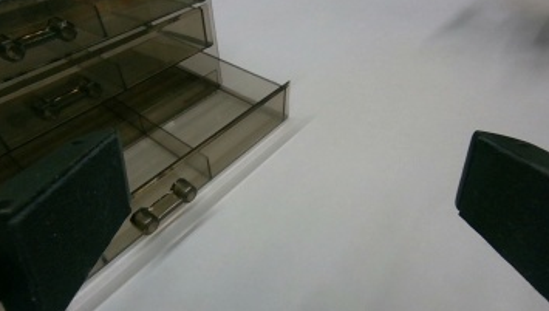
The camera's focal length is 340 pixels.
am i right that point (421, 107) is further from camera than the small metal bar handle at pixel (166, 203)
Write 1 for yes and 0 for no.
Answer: 1
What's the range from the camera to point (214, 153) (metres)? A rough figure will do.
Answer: 0.19 m
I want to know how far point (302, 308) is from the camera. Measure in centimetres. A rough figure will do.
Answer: 15 cm
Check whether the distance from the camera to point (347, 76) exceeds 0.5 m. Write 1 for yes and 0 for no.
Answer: 0
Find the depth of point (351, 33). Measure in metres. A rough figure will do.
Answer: 0.36 m
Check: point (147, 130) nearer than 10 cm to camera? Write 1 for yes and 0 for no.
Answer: 0
